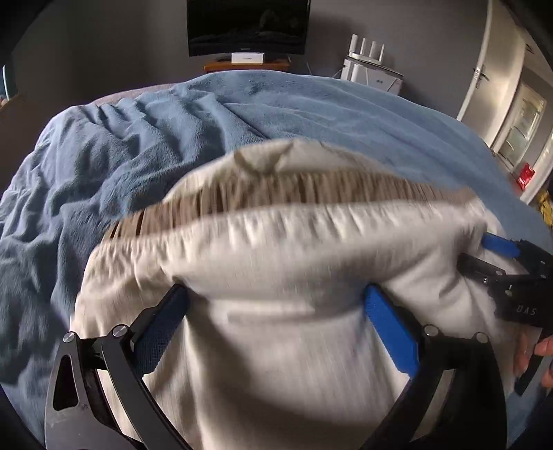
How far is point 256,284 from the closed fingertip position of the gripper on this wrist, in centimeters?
3.1

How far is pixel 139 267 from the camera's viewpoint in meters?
0.106

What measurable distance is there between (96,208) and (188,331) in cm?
23.5

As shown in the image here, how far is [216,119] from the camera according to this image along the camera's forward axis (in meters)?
0.328

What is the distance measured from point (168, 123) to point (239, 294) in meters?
0.351

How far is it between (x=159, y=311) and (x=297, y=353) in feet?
0.239

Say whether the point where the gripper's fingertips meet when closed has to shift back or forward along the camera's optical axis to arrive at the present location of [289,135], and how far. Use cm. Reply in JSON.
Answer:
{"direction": "forward", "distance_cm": 18.3}

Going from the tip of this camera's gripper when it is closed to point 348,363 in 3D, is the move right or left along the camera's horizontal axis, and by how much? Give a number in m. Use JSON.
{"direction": "right", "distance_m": 0.040}

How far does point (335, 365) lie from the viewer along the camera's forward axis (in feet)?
0.309

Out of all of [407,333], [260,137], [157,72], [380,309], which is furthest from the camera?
[157,72]

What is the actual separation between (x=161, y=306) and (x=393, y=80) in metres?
1.550

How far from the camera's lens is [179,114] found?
1.078ft

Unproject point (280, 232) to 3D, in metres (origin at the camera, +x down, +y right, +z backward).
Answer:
(0.003, 0.002, -0.107)

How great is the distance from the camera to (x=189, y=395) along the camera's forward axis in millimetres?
84

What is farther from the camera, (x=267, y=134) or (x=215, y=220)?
(x=267, y=134)

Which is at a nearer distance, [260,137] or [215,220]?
[215,220]

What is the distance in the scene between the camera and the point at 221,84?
1.247 ft

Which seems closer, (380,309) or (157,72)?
(380,309)

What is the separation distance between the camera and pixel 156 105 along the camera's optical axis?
352mm

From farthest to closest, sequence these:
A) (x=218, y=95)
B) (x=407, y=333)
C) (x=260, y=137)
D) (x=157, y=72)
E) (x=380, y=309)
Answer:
(x=157, y=72), (x=218, y=95), (x=260, y=137), (x=380, y=309), (x=407, y=333)

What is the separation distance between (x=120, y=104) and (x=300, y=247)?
59.1 centimetres

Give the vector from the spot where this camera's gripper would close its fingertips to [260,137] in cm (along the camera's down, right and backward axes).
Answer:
(-16.9, -2.5, -16.9)

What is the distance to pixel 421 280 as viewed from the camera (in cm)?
9.9

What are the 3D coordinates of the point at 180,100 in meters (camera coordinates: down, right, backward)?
(-0.268, -0.204, -0.359)

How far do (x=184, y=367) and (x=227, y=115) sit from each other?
357 millimetres

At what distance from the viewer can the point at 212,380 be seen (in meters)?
0.090

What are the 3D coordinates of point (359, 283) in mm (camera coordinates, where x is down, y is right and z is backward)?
(31, 46, -108)
